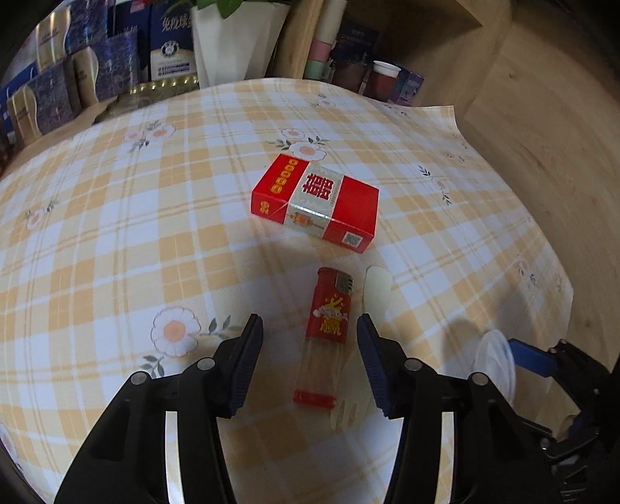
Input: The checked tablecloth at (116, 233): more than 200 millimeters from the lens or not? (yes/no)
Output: No.
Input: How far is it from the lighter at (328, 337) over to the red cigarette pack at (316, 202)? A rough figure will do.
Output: 88 millimeters.
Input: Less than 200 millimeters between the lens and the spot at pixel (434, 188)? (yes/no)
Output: No.
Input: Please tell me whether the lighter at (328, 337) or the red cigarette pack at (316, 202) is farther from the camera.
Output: The red cigarette pack.
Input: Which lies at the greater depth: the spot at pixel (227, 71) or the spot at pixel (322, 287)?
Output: The spot at pixel (227, 71).
